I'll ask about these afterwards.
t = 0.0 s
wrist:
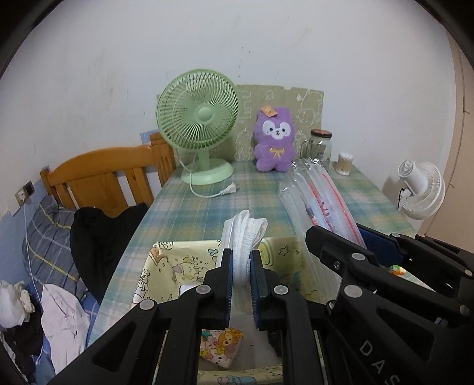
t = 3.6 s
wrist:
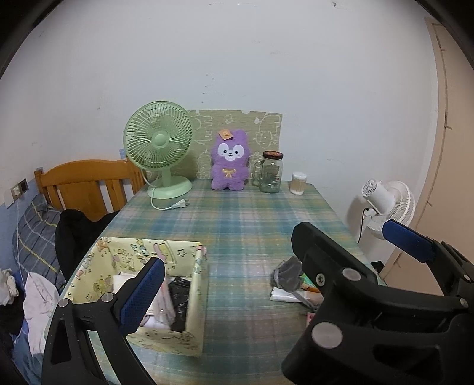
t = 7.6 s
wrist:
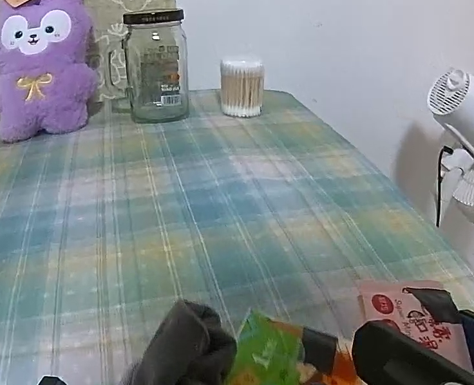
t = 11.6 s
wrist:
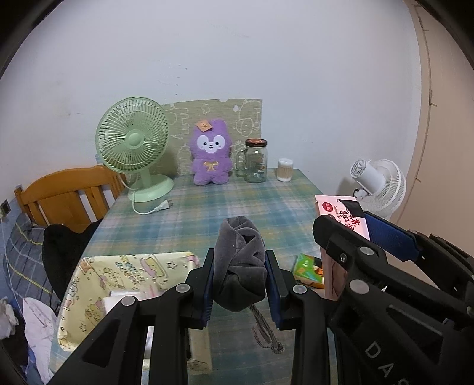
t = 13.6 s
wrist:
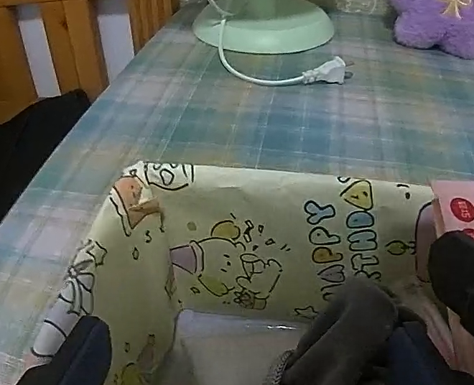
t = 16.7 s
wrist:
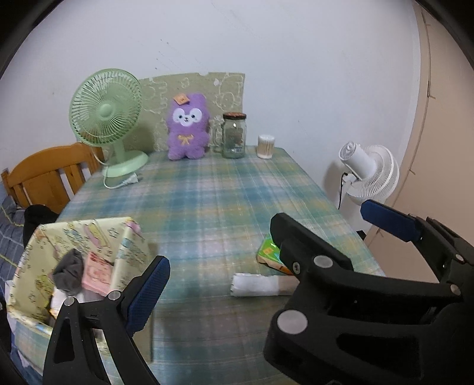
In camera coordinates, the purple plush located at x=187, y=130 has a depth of 499 millimetres.
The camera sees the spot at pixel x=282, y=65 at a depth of 488 millimetres.
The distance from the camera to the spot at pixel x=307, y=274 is 57 millimetres.
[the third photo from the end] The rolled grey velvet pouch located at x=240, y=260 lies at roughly 98 millimetres from the camera.
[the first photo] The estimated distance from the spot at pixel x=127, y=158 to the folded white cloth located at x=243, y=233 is 701 millimetres.
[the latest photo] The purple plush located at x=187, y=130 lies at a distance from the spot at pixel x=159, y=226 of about 324 millimetres.
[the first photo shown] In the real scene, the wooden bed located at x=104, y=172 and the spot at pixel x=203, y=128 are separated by 572 millimetres, point to point.
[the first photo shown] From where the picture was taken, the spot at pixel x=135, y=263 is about 294 millimetres away.
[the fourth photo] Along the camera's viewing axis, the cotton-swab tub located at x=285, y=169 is 605 millimetres out.
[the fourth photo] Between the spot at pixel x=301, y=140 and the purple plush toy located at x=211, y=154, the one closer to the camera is the purple plush toy located at x=211, y=154.
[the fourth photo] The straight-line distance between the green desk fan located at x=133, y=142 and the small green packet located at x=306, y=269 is 483 millimetres.
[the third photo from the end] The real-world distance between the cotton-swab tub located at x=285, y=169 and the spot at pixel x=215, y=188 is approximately 247 millimetres.
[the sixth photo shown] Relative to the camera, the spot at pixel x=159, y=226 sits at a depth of 315 millimetres.
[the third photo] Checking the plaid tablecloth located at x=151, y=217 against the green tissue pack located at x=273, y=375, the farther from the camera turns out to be the plaid tablecloth.
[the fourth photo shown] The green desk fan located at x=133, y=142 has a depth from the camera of 387 millimetres.
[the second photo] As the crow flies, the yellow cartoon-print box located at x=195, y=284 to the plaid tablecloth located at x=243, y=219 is 310 millimetres.
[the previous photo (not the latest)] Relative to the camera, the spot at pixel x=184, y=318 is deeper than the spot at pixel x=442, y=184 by 92 millimetres.
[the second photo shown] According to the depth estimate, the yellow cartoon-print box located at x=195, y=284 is 205 millimetres from the camera.
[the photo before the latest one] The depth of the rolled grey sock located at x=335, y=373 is 117 millimetres.
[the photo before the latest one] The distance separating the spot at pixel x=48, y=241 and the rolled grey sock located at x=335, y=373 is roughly 214 millimetres.
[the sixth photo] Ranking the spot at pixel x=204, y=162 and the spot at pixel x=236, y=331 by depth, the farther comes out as the spot at pixel x=204, y=162.
